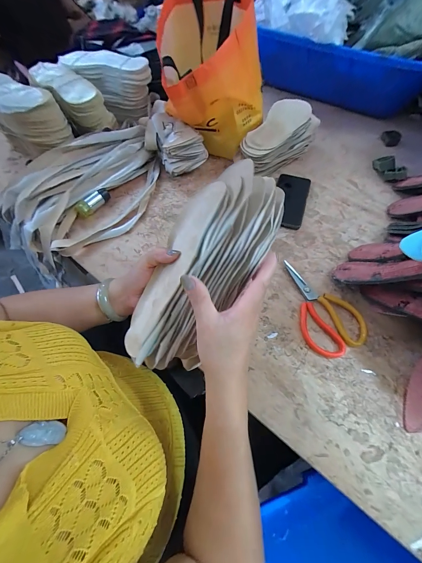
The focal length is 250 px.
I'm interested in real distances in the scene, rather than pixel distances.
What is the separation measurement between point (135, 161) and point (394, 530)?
795 mm

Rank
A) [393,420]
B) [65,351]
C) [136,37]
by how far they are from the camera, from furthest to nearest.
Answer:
[136,37]
[393,420]
[65,351]

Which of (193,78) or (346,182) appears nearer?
(193,78)

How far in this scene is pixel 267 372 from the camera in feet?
1.312

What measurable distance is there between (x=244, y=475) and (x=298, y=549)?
405 millimetres

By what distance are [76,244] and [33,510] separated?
455 mm

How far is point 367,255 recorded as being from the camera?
46.5 cm

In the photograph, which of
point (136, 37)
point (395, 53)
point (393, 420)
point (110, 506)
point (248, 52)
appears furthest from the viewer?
point (136, 37)

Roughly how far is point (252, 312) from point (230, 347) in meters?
0.043

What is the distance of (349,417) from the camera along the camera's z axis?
1.212 ft

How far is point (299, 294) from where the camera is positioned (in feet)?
1.535

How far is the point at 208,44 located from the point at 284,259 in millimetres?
606

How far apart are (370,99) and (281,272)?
656 mm

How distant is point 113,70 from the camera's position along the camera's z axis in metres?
0.656

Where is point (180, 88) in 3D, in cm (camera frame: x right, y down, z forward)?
(-5.9, -37.6, 48.4)

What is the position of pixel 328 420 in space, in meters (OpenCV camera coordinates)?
(0.174, 0.205, 0.368)

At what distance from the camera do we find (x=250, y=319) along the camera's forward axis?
258 millimetres

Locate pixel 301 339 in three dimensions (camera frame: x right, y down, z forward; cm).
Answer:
(15.5, 9.9, 42.8)

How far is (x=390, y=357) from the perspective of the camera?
413 mm

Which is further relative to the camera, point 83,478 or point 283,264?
point 283,264

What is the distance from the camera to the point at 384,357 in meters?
0.413

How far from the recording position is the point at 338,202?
59.5cm

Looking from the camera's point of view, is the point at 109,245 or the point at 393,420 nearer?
the point at 393,420
